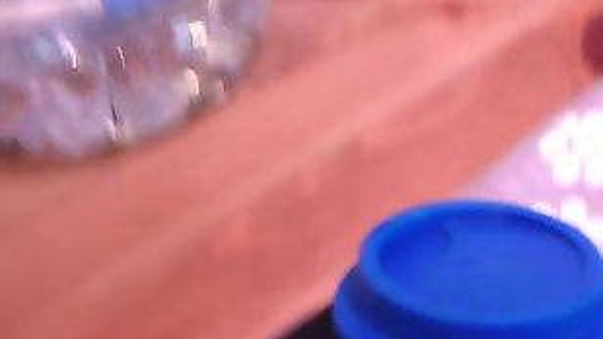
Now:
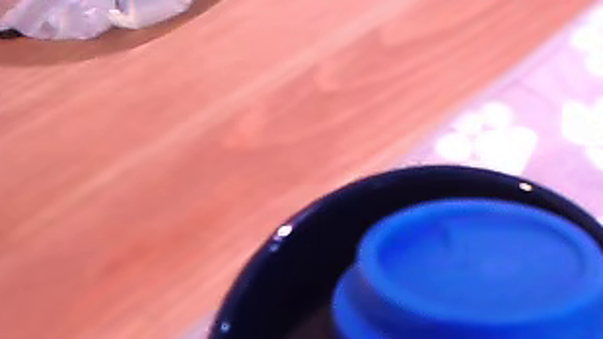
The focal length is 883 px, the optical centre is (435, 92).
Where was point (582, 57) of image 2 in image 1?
[548, 163]
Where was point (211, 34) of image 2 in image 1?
[201, 143]
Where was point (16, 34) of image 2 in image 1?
[18, 147]
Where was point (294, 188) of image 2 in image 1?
[279, 290]
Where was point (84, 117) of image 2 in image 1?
[80, 225]
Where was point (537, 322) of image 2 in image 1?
moved
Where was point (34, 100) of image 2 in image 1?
[33, 209]
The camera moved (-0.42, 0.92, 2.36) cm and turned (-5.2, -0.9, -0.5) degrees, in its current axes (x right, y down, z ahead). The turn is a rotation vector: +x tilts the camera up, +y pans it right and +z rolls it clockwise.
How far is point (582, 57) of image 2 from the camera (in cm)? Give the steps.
Same point in image 1: (548, 163)
Lens distortion: small
With the camera's turn undone = (548, 163) rotated by (5.2, 0.9, 0.5) degrees = (561, 84)
Parallax in y = 84 - 57 = 27 px
Pixels from centre = 84 - 92 = -8 px
Depth = (focal length × move down - pixels from centre × move ahead) / parallax = (883 × 0.92 - (-8) × 2.36) / 27 = (812.36 - (-18.88)) / 27 = 831.24 / 27 = 30.8 cm
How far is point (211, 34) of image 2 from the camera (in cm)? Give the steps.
Same point in image 1: (201, 143)
Lens distortion: small
With the camera's turn undone = (201, 143) rotated by (5.2, 0.9, 0.5) degrees = (216, 61)
Parallax in y = 61 - 34 = 27 px
Pixels from centre = 61 - 92 = -31 px
Depth = (focal length × move down - pixels from centre × move ahead) / parallax = (883 × 0.92 - (-31) × 2.36) / 27 = (812.36 - (-73.16)) / 27 = 885.52 / 27 = 32.8 cm
